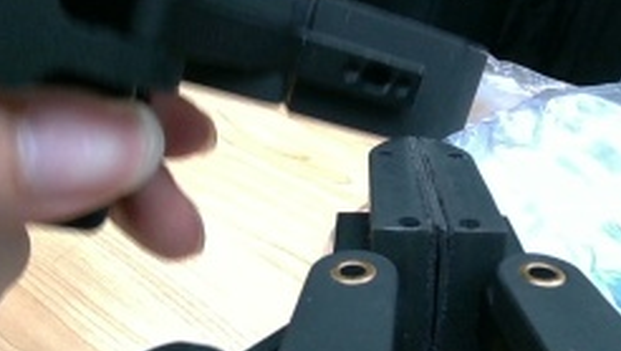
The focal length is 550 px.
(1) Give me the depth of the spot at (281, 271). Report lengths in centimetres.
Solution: Its depth is about 33.0 centimetres.
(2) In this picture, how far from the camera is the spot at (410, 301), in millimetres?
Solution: 94 millimetres from the camera.
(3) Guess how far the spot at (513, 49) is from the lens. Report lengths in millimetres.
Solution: Roughly 2114 millimetres.
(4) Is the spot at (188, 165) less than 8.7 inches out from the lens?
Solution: No.
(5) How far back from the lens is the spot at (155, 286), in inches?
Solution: About 12.1 inches from the camera.
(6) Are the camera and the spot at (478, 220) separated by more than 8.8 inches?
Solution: No.
